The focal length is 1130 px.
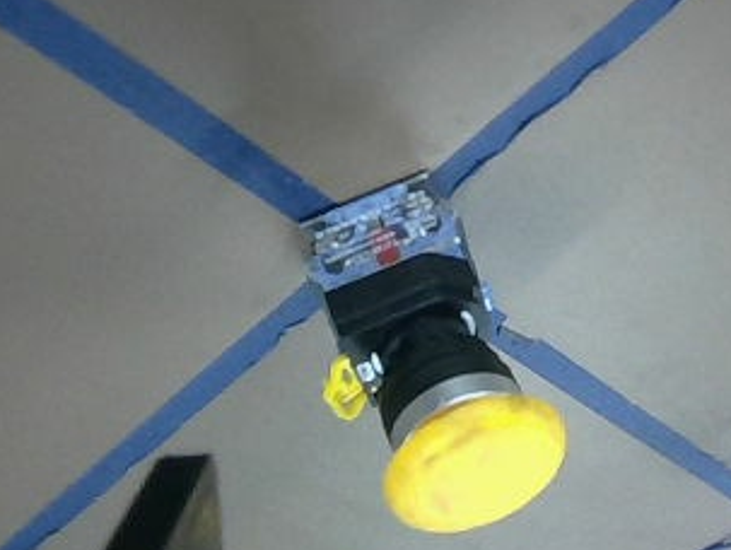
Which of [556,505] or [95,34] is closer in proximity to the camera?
[95,34]

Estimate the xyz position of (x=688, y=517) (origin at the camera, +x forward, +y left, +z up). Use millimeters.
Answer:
(436, -125, -94)

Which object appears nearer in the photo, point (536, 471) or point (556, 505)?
point (536, 471)

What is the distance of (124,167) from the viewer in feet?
0.859

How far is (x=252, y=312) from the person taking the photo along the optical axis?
30.2 cm

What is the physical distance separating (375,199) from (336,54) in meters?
0.043

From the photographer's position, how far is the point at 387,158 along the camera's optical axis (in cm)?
28.0

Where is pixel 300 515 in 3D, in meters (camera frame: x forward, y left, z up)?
(0.364, 0.020, -0.075)

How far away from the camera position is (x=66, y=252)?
27.3 cm

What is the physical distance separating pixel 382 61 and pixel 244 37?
0.033 metres

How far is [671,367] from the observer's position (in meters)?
0.370

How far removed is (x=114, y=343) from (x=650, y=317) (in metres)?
0.162

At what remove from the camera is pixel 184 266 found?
0.937ft

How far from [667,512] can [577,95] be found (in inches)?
8.21

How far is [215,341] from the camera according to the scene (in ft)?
1.002

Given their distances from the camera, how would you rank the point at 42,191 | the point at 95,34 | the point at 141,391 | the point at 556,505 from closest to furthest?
the point at 95,34
the point at 42,191
the point at 141,391
the point at 556,505

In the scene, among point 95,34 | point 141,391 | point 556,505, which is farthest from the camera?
point 556,505

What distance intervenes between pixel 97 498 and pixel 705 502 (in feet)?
0.757

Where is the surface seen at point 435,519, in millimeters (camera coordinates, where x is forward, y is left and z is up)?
(248, -15, -53)

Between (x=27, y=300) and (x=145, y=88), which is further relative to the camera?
(x=27, y=300)

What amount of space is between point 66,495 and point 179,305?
2.86 inches

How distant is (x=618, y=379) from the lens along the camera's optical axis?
1.200 ft

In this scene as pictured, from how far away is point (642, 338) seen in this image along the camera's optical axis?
0.356 meters
